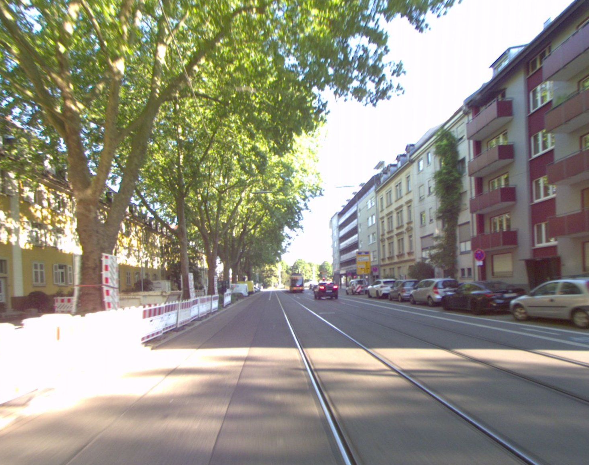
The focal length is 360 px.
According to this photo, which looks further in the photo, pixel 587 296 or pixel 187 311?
pixel 187 311

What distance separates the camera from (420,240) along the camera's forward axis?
39.5m

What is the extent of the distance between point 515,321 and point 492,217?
661 inches

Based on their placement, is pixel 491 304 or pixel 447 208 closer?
pixel 491 304

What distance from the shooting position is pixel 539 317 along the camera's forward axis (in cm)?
1189

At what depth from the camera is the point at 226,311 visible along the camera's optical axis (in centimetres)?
2402

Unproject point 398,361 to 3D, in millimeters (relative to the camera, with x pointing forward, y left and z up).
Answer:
(7440, -2161, -2697)

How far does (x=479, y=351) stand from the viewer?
830 centimetres

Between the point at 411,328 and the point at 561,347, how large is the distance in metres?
4.53

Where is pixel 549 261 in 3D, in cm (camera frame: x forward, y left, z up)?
(2224, -1481, -187)

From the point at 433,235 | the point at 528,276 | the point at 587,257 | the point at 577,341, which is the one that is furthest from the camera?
the point at 433,235

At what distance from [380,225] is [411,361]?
47.6 metres

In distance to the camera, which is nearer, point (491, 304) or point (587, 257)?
point (491, 304)

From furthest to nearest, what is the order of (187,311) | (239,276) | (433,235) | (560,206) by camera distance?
(239,276)
(433,235)
(560,206)
(187,311)

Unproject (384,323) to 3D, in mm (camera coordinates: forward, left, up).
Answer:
(14273, -3517, -3616)

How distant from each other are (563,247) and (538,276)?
286 centimetres

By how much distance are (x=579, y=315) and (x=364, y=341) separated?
6.28 m

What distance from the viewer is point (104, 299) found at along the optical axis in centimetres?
1096

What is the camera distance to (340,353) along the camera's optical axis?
842 cm

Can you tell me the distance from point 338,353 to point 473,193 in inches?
998

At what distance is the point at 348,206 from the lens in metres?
78.4

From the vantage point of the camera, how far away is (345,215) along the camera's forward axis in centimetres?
7860

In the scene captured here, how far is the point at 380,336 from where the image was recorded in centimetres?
1090
